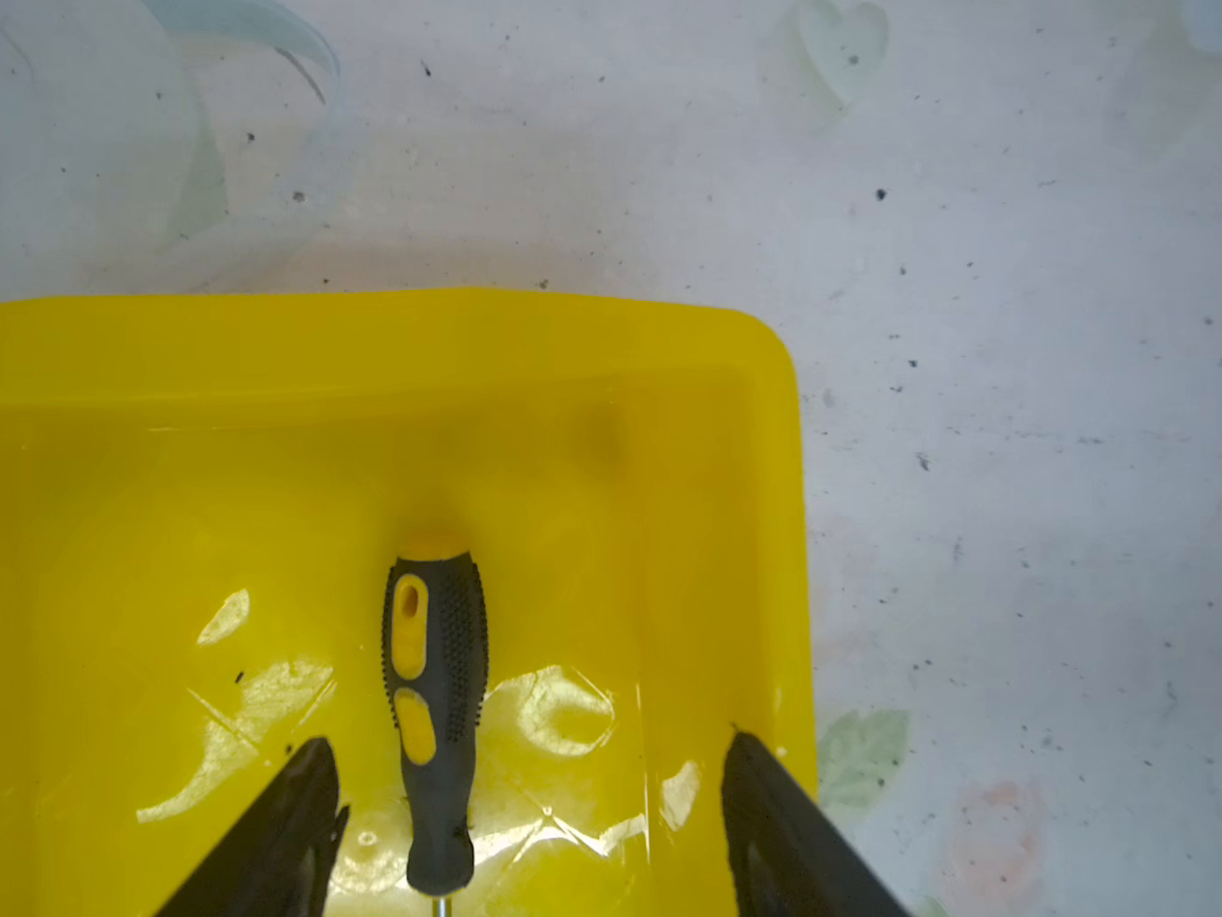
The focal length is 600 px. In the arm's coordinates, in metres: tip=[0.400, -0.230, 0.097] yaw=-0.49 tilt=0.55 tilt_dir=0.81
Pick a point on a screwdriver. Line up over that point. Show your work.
Screwdriver: at (435, 704)
Going straight down, the gripper lands at: (491, 662)
Error right in the image ≈ -0.014 m
Error up in the image ≈ -0.008 m
Image right, in the arm's axes = (cos(yaw), sin(yaw)) = (cos(-0.49), sin(-0.49)) = (0.882, -0.471)
Image up, in the arm's axes = (-sin(yaw), cos(yaw)) = (0.471, 0.882)
Move = error right × image right + error up × image up = -0.014 × (0.882, -0.471) + (-0.008) × (0.471, 0.882) = (-0.016, 0.000) m
Target = tip + move = (0.400, -0.230) + (-0.016, 0.000) = (0.384, -0.230) m
Length of the move = √((-0.016)² + 0.000²) = 0.016 m
Lined up to begin with (within 0.02 m)? 0.016 < 0.02, so yes
